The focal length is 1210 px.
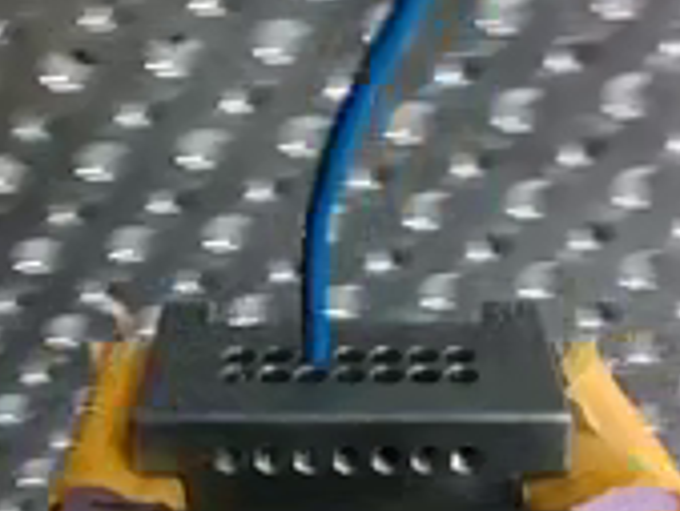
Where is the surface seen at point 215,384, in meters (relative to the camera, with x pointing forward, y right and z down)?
(0.117, -0.012, 0.012)

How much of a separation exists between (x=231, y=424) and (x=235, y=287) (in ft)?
0.450

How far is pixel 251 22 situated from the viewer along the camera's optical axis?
214 mm

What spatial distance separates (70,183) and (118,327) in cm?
3.7

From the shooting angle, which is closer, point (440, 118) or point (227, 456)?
point (227, 456)

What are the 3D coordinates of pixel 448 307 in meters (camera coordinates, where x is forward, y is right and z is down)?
(0.250, 0.022, 0.011)

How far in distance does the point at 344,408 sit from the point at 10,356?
0.166 m

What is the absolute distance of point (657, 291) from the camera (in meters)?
0.245

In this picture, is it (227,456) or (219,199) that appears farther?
(219,199)

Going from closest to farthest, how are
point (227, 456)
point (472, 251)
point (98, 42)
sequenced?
point (227, 456) → point (98, 42) → point (472, 251)

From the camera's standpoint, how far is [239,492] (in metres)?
0.116

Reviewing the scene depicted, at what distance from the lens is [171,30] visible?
0.707 ft

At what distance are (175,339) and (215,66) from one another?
0.346 feet

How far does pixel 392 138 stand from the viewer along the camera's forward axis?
227 mm

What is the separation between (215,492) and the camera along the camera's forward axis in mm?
117

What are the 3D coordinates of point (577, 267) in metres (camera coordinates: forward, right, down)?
(0.242, 0.047, 0.002)

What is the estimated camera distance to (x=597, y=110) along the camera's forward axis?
0.726 feet

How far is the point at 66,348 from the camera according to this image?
0.261 m

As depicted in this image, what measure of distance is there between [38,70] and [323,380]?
0.414 feet

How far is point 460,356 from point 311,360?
0.015 meters

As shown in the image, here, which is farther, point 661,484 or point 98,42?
point 98,42

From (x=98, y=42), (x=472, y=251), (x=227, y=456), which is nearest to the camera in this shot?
(x=227, y=456)

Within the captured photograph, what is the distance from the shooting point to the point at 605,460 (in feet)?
0.393
